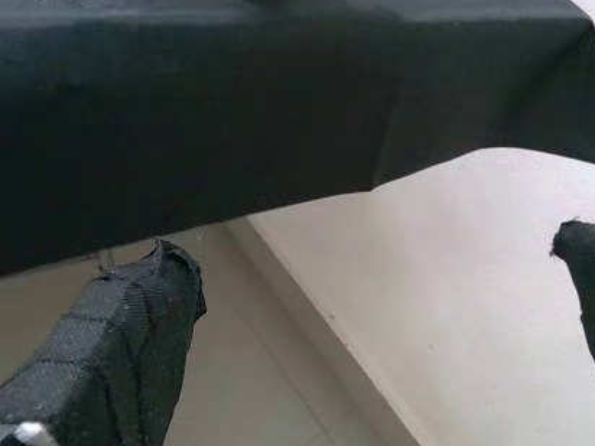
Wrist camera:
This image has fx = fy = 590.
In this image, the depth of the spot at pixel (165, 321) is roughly 9 cm.
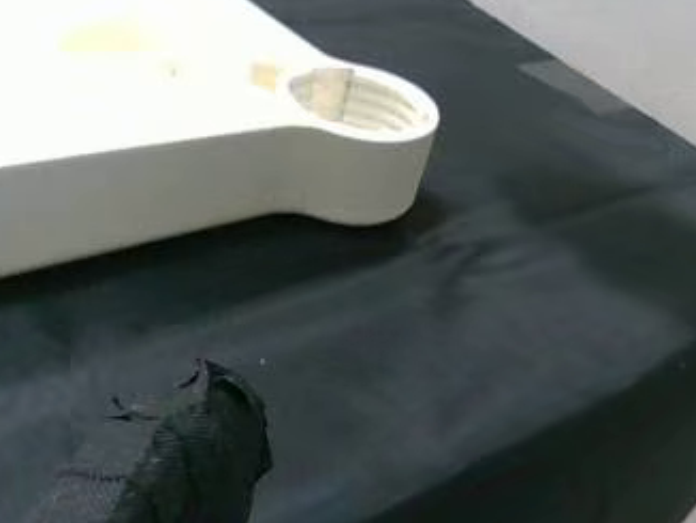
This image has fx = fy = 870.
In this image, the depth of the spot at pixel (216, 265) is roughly 28 cm.
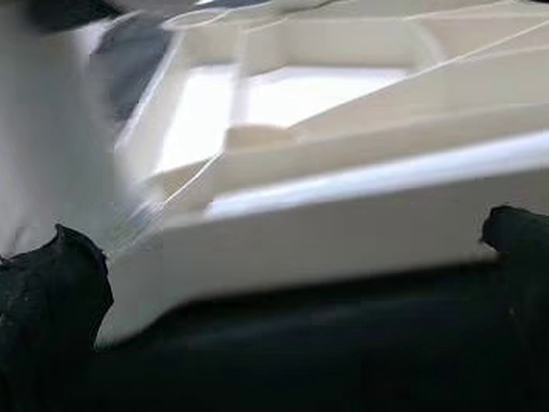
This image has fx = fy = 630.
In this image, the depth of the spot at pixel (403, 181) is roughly 22 cm.
